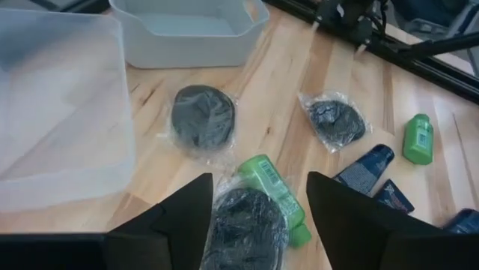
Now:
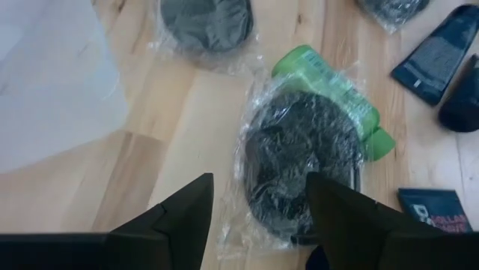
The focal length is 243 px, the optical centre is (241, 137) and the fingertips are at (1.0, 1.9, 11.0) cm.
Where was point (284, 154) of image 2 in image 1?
[228, 232]
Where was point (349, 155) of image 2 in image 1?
[275, 240]
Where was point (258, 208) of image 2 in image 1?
[205, 266]
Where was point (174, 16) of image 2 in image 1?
[179, 119]
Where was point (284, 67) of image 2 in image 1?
[246, 167]
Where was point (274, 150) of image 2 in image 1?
[222, 227]
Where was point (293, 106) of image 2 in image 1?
[241, 199]
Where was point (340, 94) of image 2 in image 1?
[278, 195]
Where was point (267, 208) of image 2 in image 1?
[211, 268]
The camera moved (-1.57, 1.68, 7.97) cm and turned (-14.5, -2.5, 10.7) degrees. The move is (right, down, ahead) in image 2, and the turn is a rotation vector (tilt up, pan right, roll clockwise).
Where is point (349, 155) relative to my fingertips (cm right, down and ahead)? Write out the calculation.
Same point in image 1: (275, 240)
Lens distortion: small
Without the rotation = (275, 240) rotated by (14.5, 2.5, -10.7) degrees = (295, 166)
Shift in x = 295 − 349 = -54 px
Pixels from centre = 295 − 241 = 54 px
Depth = (focal length × move right − pixels from centre × move ahead) ÷ shift = (243 × (-1.57) − 54 × 7.97) ÷ (-54) = (-381.51 − 430.38) ÷ (-54) = -811.89 ÷ (-54) = 15.0 cm
Right of the camera = (x − centre x) × depth ÷ focal length = (349 − 241) × 15.0 ÷ 243 = 6.7 cm
Down from the camera = (y − centre y) × depth ÷ focal length = (155 − 137) × 15.0 ÷ 243 = 1.1 cm
Offset = (right, down, depth) − fingertips = (6.7, 1.1, 15.0) − (1.0, 1.9, 11.0) = (5.7, -0.8, 4.0) cm
Is that point where the fingertips would close? no
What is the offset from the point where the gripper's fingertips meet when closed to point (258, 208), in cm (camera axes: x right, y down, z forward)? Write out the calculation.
Same point in image 1: (205, 266)
Lens distortion: small
Without the rotation = (205, 266) rotated by (14.5, 2.5, -10.7) degrees = (235, 198)
Shift in x = 235 − 258 = -23 px
Pixels from centre = 235 − 241 = -6 px
Depth = (focal length × move right − pixels from centre × move ahead) ÷ shift = (243 × (-1.57) − (-6) × 7.97) ÷ (-23) = (-381.51 − (-47.82)) ÷ (-23) = -333.69 ÷ (-23) = 14.5 cm
Right of the camera = (x − centre x) × depth ÷ focal length = (258 − 241) × 14.5 ÷ 243 = 1.0 cm
Down from the camera = (y − centre y) × depth ÷ focal length = (208 − 137) × 14.5 ÷ 243 = 4.2 cm
Offset = (right, down, depth) − fingertips = (1.0, 4.2, 14.5) − (1.0, 1.9, 11.0) = (0.0, 2.3, 3.5) cm
Is that point where the fingertips would close? no
